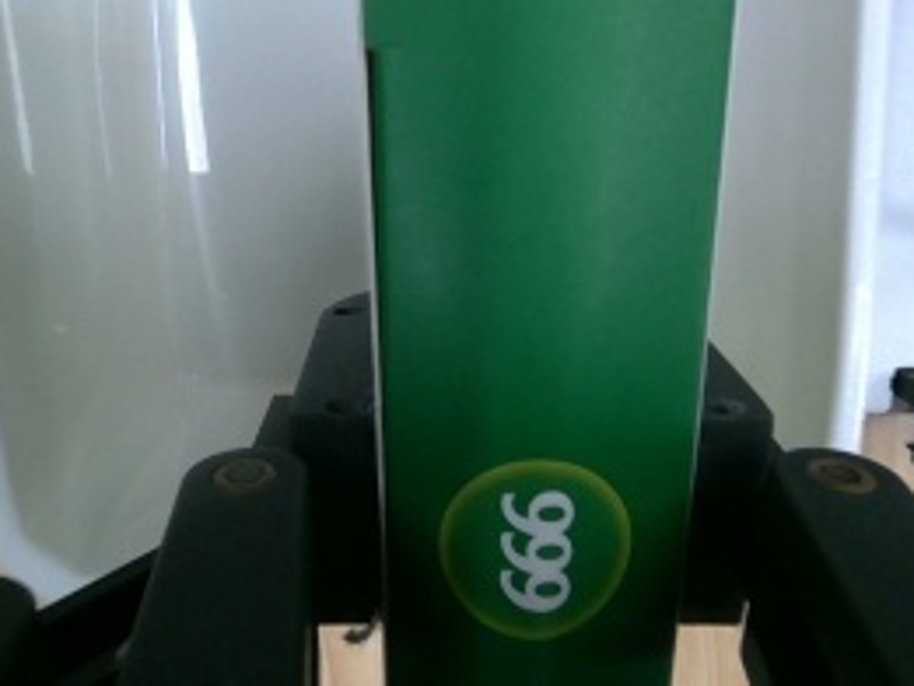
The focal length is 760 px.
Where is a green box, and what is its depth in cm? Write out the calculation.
Location: (548, 64)
Opposite edges: (379, 346), (702, 346)
Apparent size = 702 - 379 = 323 px
Physical size ~ 2.9 cm
Distance from the camera = focal length * physical size / apparent size = 760 * 2.9 / 323 = 6.8 cm
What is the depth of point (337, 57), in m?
0.253
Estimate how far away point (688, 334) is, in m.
0.069
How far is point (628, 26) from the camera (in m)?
0.062
